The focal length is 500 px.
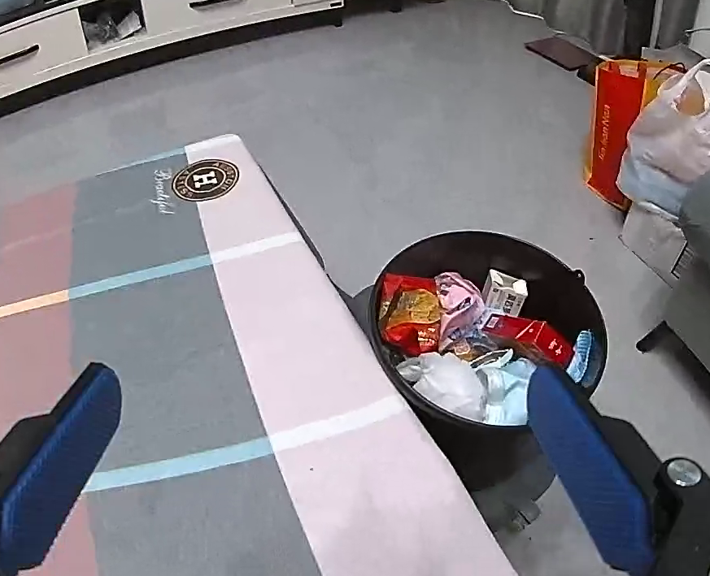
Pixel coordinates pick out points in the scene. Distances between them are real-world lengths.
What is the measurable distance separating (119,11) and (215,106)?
0.622m

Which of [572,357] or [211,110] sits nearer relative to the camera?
[572,357]

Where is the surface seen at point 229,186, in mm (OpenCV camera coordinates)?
(-145, -117, 560)

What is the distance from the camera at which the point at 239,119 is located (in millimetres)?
1437

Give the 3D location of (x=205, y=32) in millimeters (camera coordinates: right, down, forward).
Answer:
(-575, -983, 1692)

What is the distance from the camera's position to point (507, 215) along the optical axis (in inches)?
45.56

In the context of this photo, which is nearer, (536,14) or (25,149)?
(25,149)

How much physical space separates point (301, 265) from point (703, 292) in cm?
68.1

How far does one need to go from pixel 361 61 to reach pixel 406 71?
18.1 cm

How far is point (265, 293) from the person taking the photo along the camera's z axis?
45.8cm

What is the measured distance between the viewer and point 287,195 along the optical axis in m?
1.206

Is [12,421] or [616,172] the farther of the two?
[616,172]

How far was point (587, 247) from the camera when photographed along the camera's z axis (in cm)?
108.7

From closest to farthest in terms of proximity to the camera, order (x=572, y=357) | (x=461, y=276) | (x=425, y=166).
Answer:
(x=572, y=357) < (x=461, y=276) < (x=425, y=166)

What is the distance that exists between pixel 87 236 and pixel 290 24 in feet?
5.728

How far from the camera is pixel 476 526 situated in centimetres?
32.3

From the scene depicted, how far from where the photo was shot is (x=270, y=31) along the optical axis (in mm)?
1868

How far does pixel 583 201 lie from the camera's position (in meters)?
1.196

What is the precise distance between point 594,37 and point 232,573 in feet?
7.777

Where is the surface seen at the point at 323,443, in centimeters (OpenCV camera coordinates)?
(-2.3, 11.8, 36.6)

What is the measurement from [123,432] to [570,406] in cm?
36.2

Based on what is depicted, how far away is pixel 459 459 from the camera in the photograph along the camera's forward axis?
0.418 meters

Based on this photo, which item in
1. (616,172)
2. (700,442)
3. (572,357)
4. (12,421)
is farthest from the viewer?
(616,172)
